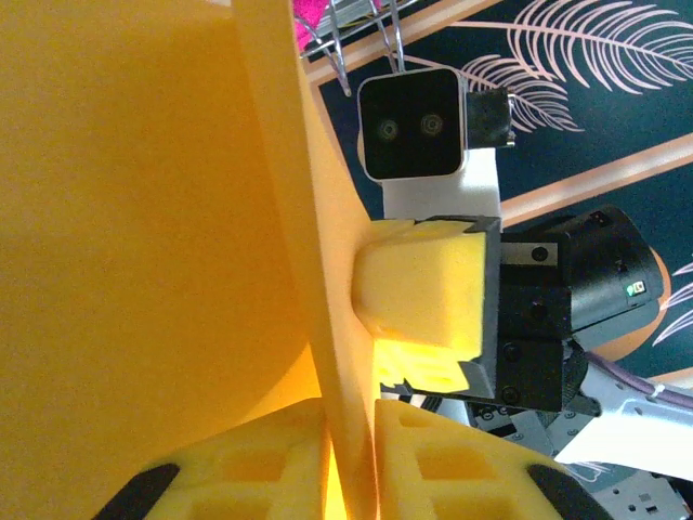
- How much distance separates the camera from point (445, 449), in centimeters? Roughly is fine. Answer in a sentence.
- The depth of point (445, 449) is 7 centimeters.
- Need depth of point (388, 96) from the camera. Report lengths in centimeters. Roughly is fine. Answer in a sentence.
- The camera sees point (388, 96) at a depth of 17 centimeters.
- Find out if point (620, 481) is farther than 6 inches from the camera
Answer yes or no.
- Yes
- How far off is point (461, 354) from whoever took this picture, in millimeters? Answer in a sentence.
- Point (461, 354) has a depth from the camera of 107 millimeters.
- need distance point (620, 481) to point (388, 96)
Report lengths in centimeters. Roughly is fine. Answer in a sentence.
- Point (388, 96) lies at a distance from point (620, 481) of about 40 centimeters.
